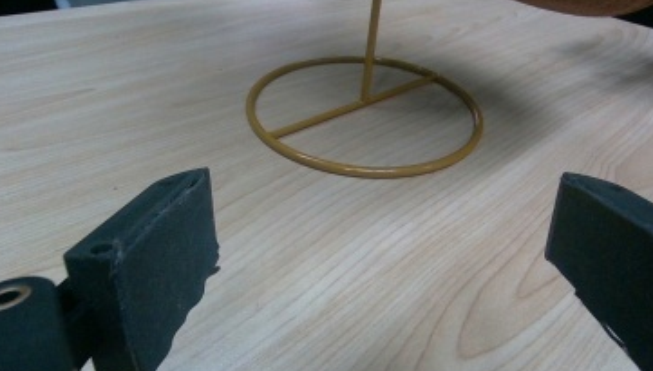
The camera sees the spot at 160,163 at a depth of 21.5cm.
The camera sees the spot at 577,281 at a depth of 8.2cm.
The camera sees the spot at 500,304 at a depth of 14.9cm.
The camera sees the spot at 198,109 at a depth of 26.0cm.
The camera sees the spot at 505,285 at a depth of 15.6cm.
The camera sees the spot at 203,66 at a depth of 31.2cm.
